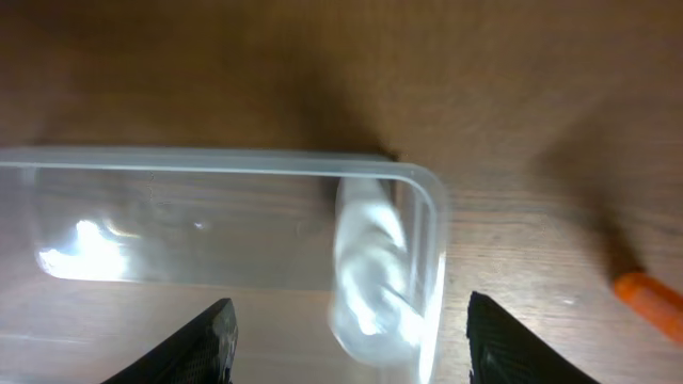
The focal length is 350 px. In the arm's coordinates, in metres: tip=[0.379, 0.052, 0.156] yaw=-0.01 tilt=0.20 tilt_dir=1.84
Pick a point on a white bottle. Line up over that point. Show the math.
White bottle: at (367, 266)
Spot straight below the gripper: (346, 242)
Gap right in the picture ≈ 0.009 m
Gap up in the picture ≈ -0.007 m
Picture right, in the arm's axes = (cos(yaw), sin(yaw)) = (cos(-0.01), sin(-0.01)) = (1.000, -0.010)
Picture up, in the arm's axes = (-sin(yaw), cos(yaw)) = (0.010, 1.000)
Move = gap right * picture right + gap up * picture up = 0.009 * (1.000, -0.010) + (-0.007) * (0.010, 1.000) = (0.009, -0.007) m
New position = tip + move = (0.379, 0.052) + (0.009, -0.007) = (0.388, 0.045) m
Distance to move = sqrt(0.009^2 + (-0.007)^2) = 0.011 m
Already lined up (within 0.02 m)? 0.011 < 0.02, so yes
